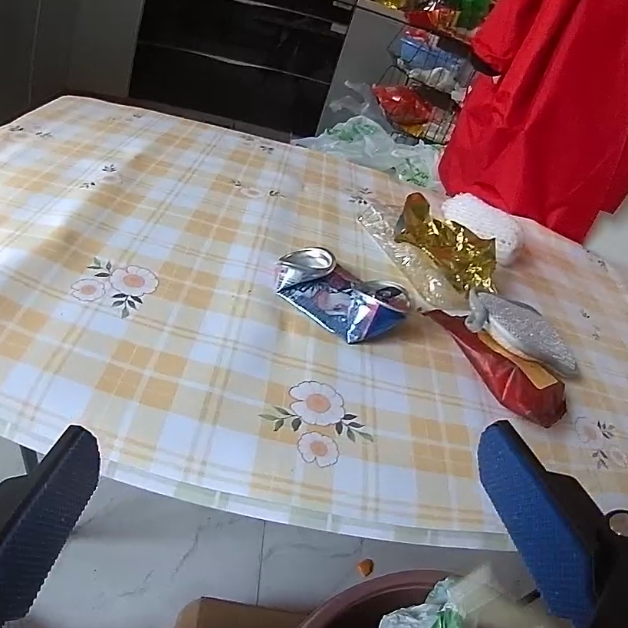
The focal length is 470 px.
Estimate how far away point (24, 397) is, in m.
0.249
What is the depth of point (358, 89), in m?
1.588
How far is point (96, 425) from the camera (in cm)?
25.3
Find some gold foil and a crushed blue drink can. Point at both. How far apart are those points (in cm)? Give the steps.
Gold foil: pixel (461, 254), depth ≈ 47.9 cm
Crushed blue drink can: pixel (354, 309), depth ≈ 37.7 cm
Offset across the image ≈ 14.3 cm
Depth offset = 47.9 − 37.7 = 10.2 cm
Straight-line distance = √(offset across the image² + depth offset²) = √(14.3² + 10.2²) = 17.6 cm
